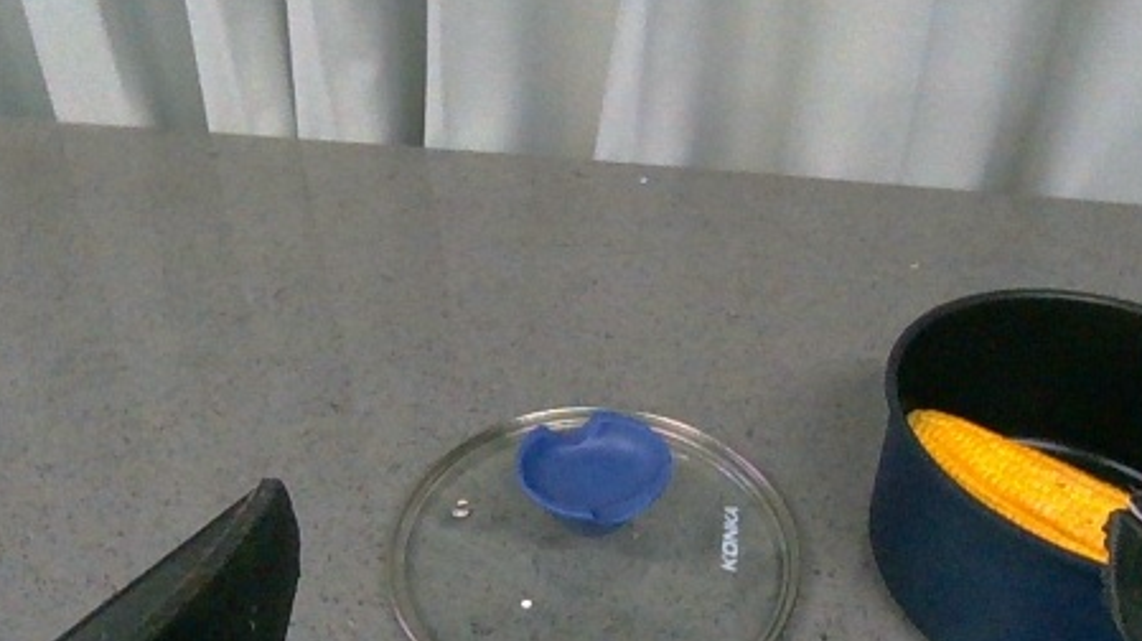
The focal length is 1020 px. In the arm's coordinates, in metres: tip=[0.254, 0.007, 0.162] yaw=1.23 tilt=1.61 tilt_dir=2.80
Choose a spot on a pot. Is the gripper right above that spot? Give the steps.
Pot: pixel (1011, 588)
Going straight down, the gripper lands: below the image
Error right in the image ≈ 0.137 m
Error up in the image ≈ 0.180 m
Image right, in the arm's axes = (cos(yaw), sin(yaw)) = (cos(1.23), sin(1.23)) = (0.334, 0.942)
Image up, in the arm's axes = (-sin(yaw), cos(yaw)) = (-0.942, 0.334)
Move = error right × image right + error up × image up = 0.137 × (0.334, 0.942) + 0.180 × (-0.942, 0.334) = (-0.124, 0.189) m
Goal = tip + move = (0.254, 0.007) + (-0.124, 0.189) = (0.130, 0.196) m
Length of the move = √((-0.124)² + 0.189²) = 0.226 m
Lined up (within 0.02 m)? 0.226 ≥ 0.02, so no
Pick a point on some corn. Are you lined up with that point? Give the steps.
Corn: pixel (1021, 476)
Going straight down, the gripper lands: below the image
Error right in the image ≈ 0.147 m
Error up in the image ≈ 0.213 m
Image right, in the arm's axes = (cos(yaw), sin(yaw)) = (cos(1.23), sin(1.23)) = (0.334, 0.942)
Image up, in the arm's axes = (-sin(yaw), cos(yaw)) = (-0.942, 0.334)
Move = error right × image right + error up × image up = 0.147 × (0.334, 0.942) + 0.213 × (-0.942, 0.334) = (-0.152, 0.210) m
Goal = tip + move = (0.254, 0.007) + (-0.152, 0.210) = (0.102, 0.217) m
Length of the move = √((-0.152)² + 0.210²) = 0.259 m
Lined up (within 0.02 m)? 0.259 ≥ 0.02, so no
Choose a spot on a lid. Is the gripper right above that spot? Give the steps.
Lid: pixel (596, 563)
Going straight down, the gripper lands: below the image
Error right in the image ≈ -0.002 m
Error up in the image ≈ 0.245 m
Image right, in the arm's axes = (cos(yaw), sin(yaw)) = (cos(1.23), sin(1.23)) = (0.334, 0.942)
Image up, in the arm's axes = (-sin(yaw), cos(yaw)) = (-0.942, 0.334)
Move = error right × image right + error up × image up = -0.002 × (0.334, 0.942) + 0.245 × (-0.942, 0.334) = (-0.231, 0.080) m
Goal = tip + move = (0.254, 0.007) + (-0.231, 0.080) = (0.023, 0.087) m
Length of the move = √((-0.231)² + 0.080²) = 0.244 m
Lined up (within 0.02 m)? 0.244 ≥ 0.02, so no
